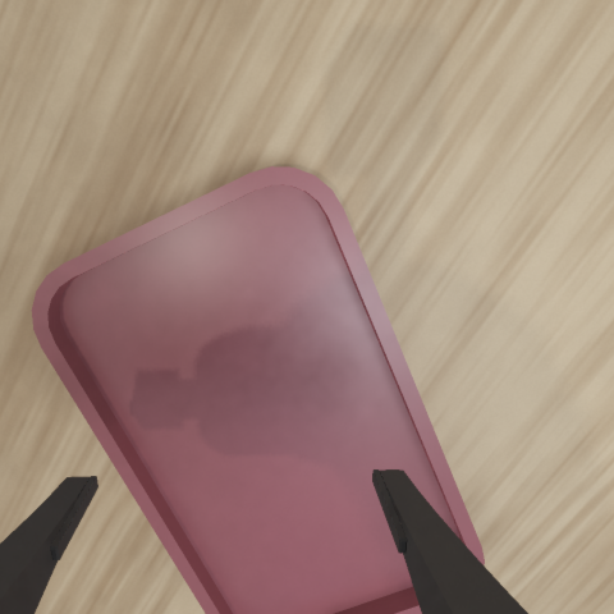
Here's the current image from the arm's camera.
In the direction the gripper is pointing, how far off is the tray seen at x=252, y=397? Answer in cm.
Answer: 3.8 cm
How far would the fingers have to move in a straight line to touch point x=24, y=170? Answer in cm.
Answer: 12.3 cm
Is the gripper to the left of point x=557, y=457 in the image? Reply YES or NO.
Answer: YES
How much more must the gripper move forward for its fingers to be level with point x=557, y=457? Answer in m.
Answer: 0.038 m
